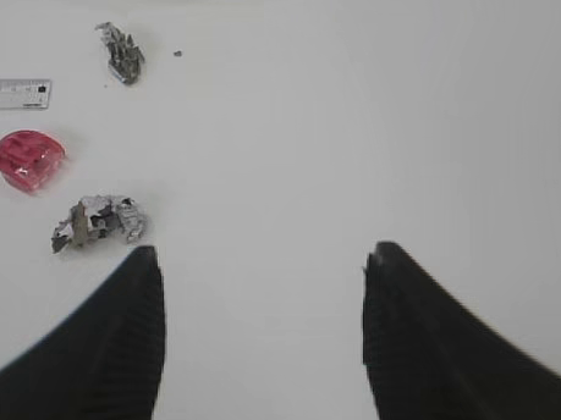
Please report the distance between the lens and the scraps.
Options: 35.2 centimeters | 56.1 centimeters | 89.3 centimeters | 142.4 centimeters
Answer: 35.2 centimeters
Whether the scraps is to the gripper's right.
Options: Yes | No
Answer: No
